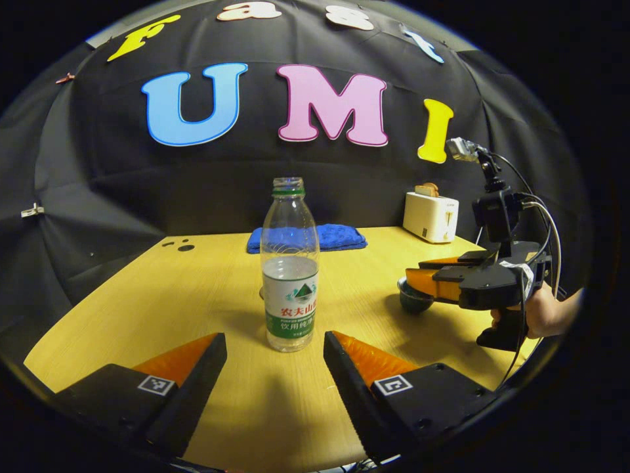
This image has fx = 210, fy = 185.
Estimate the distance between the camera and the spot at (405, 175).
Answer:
Approx. 709 mm
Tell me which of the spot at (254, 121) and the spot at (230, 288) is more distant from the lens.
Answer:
The spot at (254, 121)
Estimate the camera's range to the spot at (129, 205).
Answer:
Approx. 503 mm
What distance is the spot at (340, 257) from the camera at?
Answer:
Approx. 550 mm
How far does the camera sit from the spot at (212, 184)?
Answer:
Approx. 567 mm
